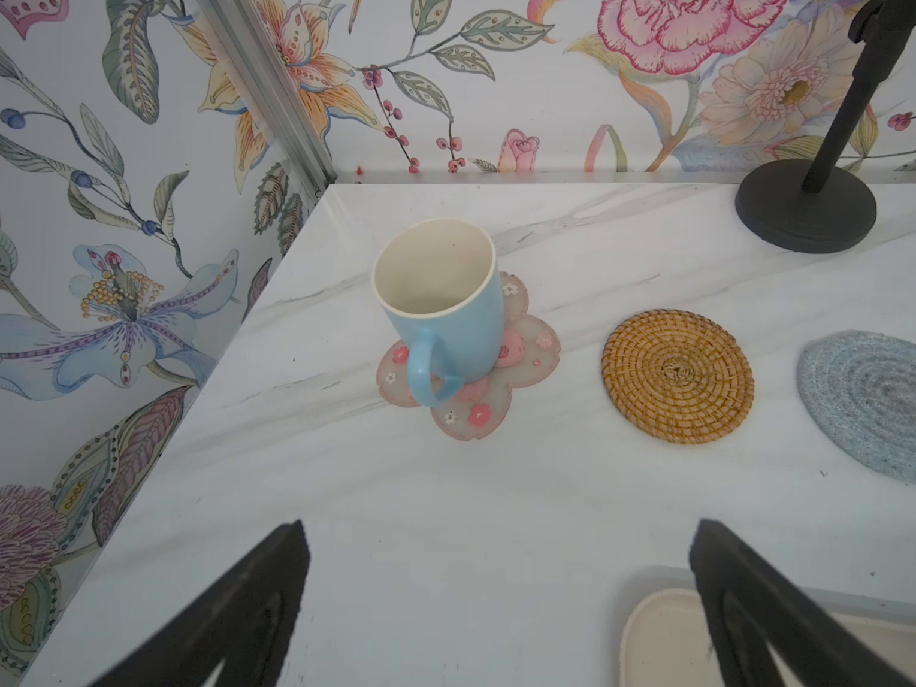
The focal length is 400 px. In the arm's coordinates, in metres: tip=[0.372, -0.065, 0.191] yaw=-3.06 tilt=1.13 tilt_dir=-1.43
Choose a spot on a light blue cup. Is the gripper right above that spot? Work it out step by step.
Light blue cup: pixel (448, 316)
Going straight down, the gripper lands at: (535, 614)
Gap right in the image: about -0.038 m
Gap up in the image: about 0.132 m
Image right, in the arm's axes = (cos(yaw), sin(yaw)) = (cos(-3.06), sin(-3.06)) = (-0.997, -0.082)
Image up, in the arm's axes = (-sin(yaw), cos(yaw)) = (0.082, -0.997)
Move = gap right * image right + gap up * image up = -0.038 * (-0.997, -0.082) + 0.132 * (0.082, -0.997) = (0.049, -0.128) m
Target = tip + move = (0.372, -0.065) + (0.049, -0.128) = (0.421, -0.193) m
Distance to move = sqrt(0.049^2 + (-0.128)^2) = 0.137 m
Lined up (within 0.02 m)? 0.137 >= 0.02, so no
